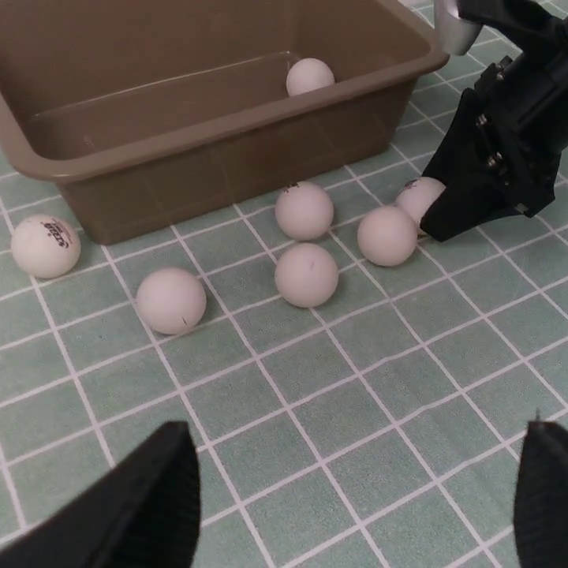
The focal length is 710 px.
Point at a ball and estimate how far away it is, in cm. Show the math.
Location: (44, 237)
Edge pixels: (39, 277), (51, 216)
Size in pixels = √((51 - 39)² + (277 - 216)²) = 62 px
True size ≈ 3.9 cm
Depth = focal length · true size / size in pixels = 710 · 3.9 / 62 = 44.7 cm
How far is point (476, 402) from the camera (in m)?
0.417
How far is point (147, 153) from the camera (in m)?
0.408
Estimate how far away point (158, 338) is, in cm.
43.1
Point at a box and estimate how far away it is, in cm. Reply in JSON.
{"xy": [142, 113], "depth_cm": 58.5}
